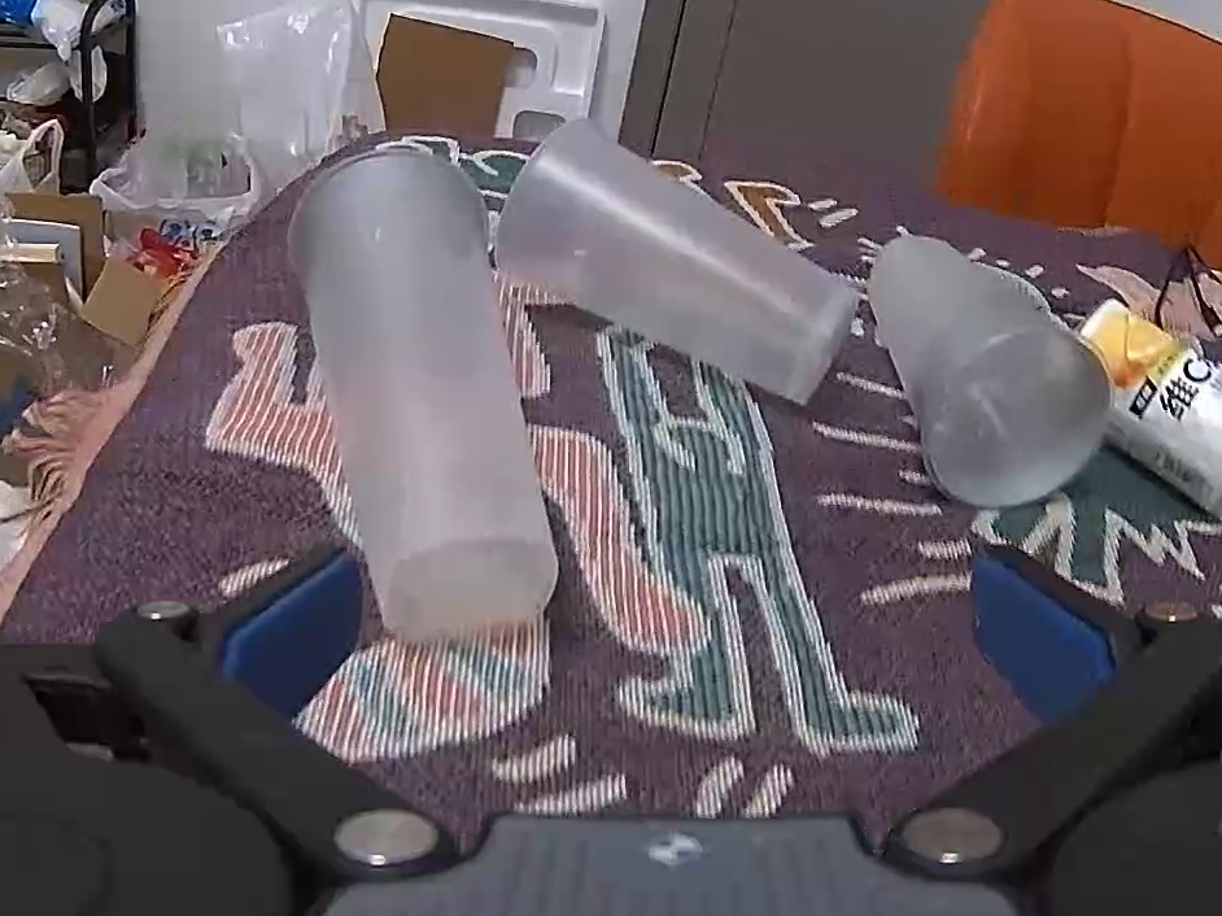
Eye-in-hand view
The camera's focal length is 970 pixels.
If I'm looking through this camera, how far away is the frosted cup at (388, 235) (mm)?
337 millimeters
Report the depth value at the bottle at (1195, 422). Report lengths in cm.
39.4 centimeters
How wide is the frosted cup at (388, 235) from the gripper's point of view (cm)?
6.1 centimeters
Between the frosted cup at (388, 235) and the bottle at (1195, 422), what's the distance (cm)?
35.4 centimeters
